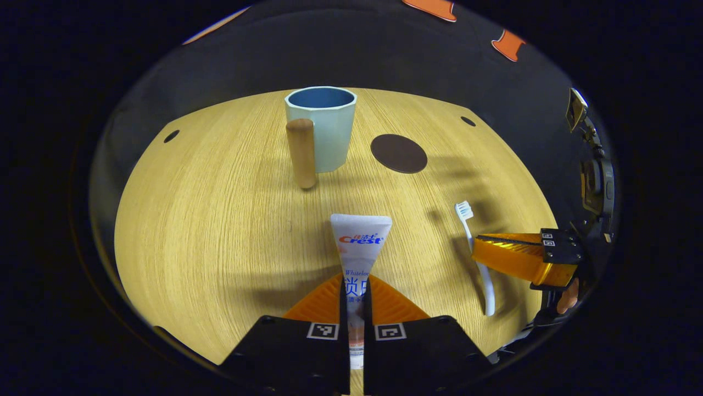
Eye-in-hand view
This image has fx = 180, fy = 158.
What depth does the camera see point (388, 307) at (m)?
Answer:
0.081 m
distance from camera to point (257, 83) (m)?
Answer:
0.330 m
What depth does the camera see point (222, 262) at (m)?
Answer:
0.150 m
Give me the range from the camera to point (272, 81). [m]
Answer:
0.340 m
